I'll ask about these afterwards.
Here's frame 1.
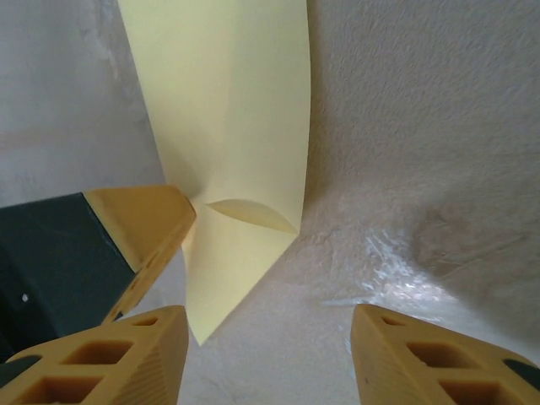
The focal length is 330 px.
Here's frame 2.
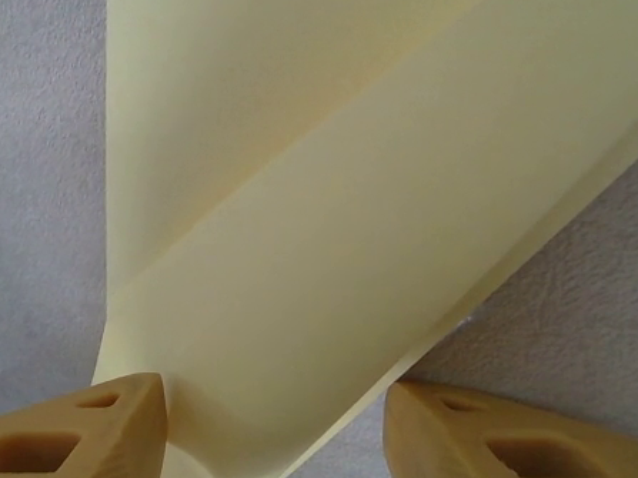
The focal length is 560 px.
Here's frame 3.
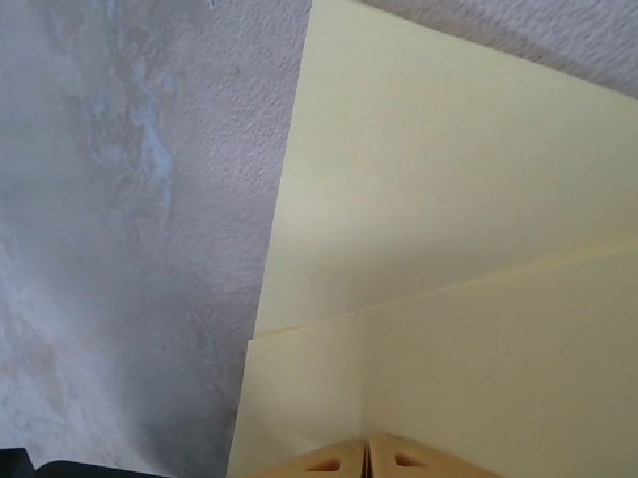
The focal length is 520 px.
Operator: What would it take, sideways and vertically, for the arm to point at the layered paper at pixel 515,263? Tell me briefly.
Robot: 1.8 centimetres right and 4.4 centimetres up, roughly.
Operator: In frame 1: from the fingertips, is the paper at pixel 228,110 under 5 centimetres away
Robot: no
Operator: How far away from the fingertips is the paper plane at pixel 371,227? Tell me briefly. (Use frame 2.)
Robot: About 3.7 centimetres.
